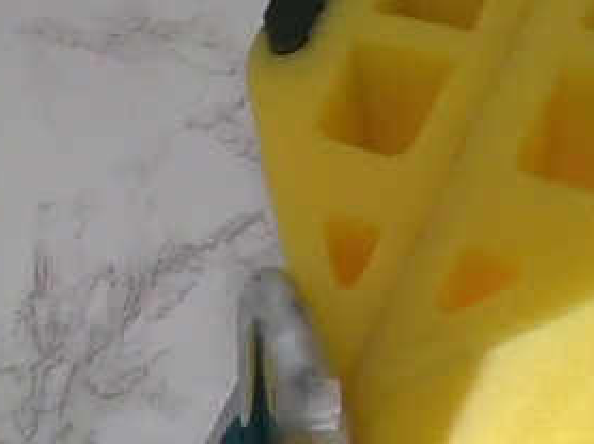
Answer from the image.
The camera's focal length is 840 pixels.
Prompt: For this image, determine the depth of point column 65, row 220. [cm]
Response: The camera is 31 cm from point column 65, row 220.

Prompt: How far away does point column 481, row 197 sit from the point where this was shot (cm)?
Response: It's roughly 7 cm from the lens.

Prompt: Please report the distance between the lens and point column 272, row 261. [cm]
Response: It's about 39 cm away.

